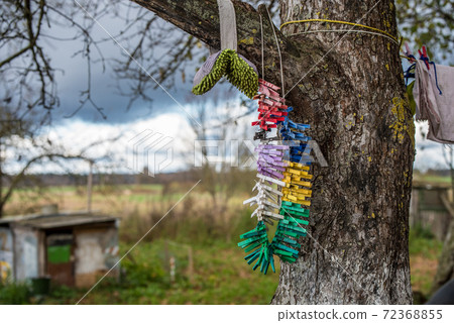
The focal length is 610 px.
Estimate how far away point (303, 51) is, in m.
1.542
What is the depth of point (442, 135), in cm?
170.7
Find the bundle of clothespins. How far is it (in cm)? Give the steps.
Location: (278, 183)
Opposite edges: (274, 270), (278, 88)
Apparent span = √((278 - 274)² + (270 - 88)²) = 182 px
Physical span ≈ 43.0 cm
Distance from the camera = focal length × physical span / apparent span = 610 × 43.0 / 182 = 144.1 cm
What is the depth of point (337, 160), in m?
1.546
